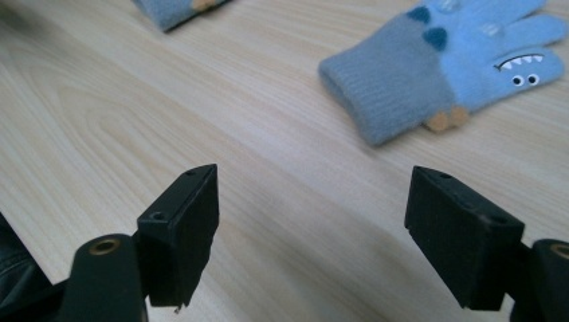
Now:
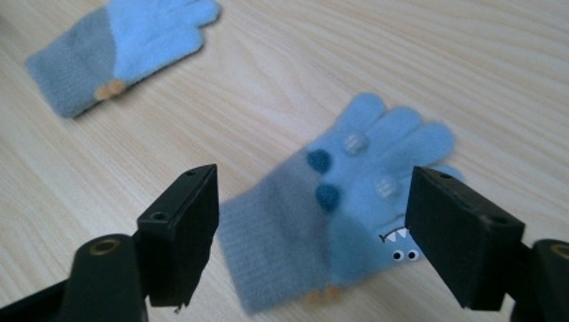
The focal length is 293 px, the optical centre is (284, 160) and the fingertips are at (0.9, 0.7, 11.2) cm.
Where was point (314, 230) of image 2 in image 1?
[427, 66]
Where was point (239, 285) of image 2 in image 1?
[364, 106]
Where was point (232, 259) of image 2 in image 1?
[354, 86]
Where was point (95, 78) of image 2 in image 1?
out of view
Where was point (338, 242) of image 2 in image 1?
[454, 72]
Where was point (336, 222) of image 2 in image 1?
[448, 55]
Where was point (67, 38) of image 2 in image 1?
out of view
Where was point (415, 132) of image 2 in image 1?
out of view
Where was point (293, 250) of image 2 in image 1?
[412, 78]
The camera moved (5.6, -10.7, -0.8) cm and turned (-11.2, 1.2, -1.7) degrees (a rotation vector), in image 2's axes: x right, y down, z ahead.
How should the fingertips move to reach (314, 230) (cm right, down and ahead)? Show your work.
In image 1: (427, 66)
Lens distortion: small
With the camera's turn undone = (427, 66) rotated by (11.2, -1.2, 1.7) degrees = (435, 4)
Parallax in y = 4 - 230 = -226 px
Pixels from centre = 4 - 160 = -156 px
Depth = (focal length * move down - pixels from centre * move ahead) / parallax = (293 * (-10.7) - (-156) * (-0.8)) / (-226) = (-3135.1 - 124.8) / (-226) = -3259.9 / (-226) = 14.4 cm
Right of the camera = (x - centre x) * depth / focal length = (314 - 284) * 14.4 / 293 = 1.5 cm
Down from the camera = (y - centre y) * depth / focal length = (230 - 160) * 14.4 / 293 = 3.4 cm
Offset = (right, down, depth) - fingertips = (1.5, 3.4, 14.4) - (0.9, 0.7, 11.2) = (0.6, 2.7, 3.2) cm
Between the fingers? no
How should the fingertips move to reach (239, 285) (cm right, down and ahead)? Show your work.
In image 1: (364, 106)
Lens distortion: small
With the camera's turn undone = (364, 106) rotated by (11.2, -1.2, 1.7) degrees = (364, 47)
Parallax in y = 47 - 285 = -238 px
Pixels from centre = 47 - 160 = -113 px
Depth = (focal length * move down - pixels from centre * move ahead) / parallax = (293 * (-10.7) - (-113) * (-0.8)) / (-238) = (-3135.1 - 90.4) / (-238) = -3225.5 / (-238) = 13.6 cm
Right of the camera = (x - centre x) * depth / focal length = (239 - 284) * 13.6 / 293 = -2.1 cm
Down from the camera = (y - centre y) * depth / focal length = (285 - 160) * 13.6 / 293 = 5.8 cm
Offset = (right, down, depth) - fingertips = (-2.1, 5.8, 13.6) - (0.9, 0.7, 11.2) = (-3.0, 5.1, 2.4) cm
Between the fingers? no
